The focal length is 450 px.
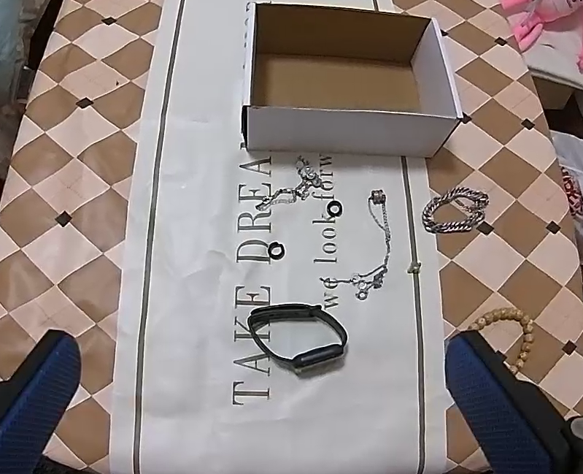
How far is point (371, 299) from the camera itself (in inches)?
14.37

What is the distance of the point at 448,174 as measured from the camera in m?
0.408

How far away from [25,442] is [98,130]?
36.7 centimetres

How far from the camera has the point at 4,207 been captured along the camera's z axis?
14.08 inches

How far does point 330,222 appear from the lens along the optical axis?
38.3cm

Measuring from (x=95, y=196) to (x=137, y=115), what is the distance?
3.58 inches

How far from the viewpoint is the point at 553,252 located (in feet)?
1.286

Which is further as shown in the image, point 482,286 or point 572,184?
point 572,184

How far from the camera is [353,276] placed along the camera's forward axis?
0.369 meters

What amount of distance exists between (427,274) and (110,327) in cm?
26.9

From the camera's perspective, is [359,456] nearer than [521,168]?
Yes

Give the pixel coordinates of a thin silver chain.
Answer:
[381, 220]

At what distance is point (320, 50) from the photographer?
1.412ft

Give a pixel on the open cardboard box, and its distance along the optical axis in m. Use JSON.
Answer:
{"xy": [348, 71], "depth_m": 0.433}

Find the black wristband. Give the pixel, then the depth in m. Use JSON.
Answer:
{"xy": [298, 337], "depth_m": 0.350}

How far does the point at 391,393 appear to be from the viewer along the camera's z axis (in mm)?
342

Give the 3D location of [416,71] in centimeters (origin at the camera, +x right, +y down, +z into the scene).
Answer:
(13.2, -16.9, 43.0)

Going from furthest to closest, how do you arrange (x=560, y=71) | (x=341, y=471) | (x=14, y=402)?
(x=560, y=71) > (x=341, y=471) > (x=14, y=402)

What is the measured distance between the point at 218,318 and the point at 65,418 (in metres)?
0.154

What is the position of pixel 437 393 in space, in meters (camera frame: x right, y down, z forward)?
(0.122, 0.131, 0.345)

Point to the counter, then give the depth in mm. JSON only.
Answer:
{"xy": [82, 159], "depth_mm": 378}
